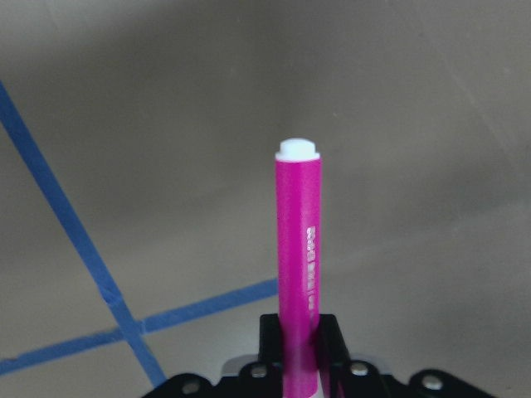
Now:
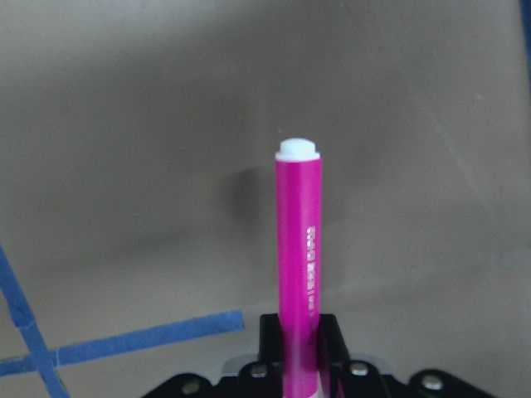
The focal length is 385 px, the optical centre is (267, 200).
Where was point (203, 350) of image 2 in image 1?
[273, 308]
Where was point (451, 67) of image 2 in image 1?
[482, 45]
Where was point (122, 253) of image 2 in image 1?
[198, 231]
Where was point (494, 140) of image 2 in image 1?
[520, 106]
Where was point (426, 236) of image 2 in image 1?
[463, 194]
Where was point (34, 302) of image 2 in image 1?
[120, 280]
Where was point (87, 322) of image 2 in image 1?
[169, 294]
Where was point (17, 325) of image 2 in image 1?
[107, 302]
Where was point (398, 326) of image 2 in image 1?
[441, 272]
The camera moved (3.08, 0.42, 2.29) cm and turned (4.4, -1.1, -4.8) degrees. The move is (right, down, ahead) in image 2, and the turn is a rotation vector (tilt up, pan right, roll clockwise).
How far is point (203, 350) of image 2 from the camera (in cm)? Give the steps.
Same point in image 1: (273, 308)
Lens distortion: small
Without the rotation = (273, 308) rotated by (-4.4, 1.1, 4.8) degrees = (270, 341)
Parallax in x = 270 - 203 = 67 px
Pixels from centre = 270 - 267 = 3 px
Depth = (focal length × move right - pixels from centre × move ahead) / parallax = (385 × 3.08 - 3 × 2.29) / 67 = (1185.8 - 6.87) / 67 = 1178.93 / 67 = 17.6 cm
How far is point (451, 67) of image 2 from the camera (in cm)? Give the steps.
Same point in image 1: (482, 45)
Lens distortion: small
Without the rotation = (482, 45) rotated by (-4.4, 1.1, 4.8) degrees = (497, 95)
Parallax in x = 497 - 451 = 46 px
Pixels from centre = 497 - 267 = 230 px
Depth = (focal length × move right - pixels from centre × move ahead) / parallax = (385 × 3.08 - 230 × 2.29) / 46 = (1185.8 - 526.7) / 46 = 659.1 / 46 = 14.3 cm
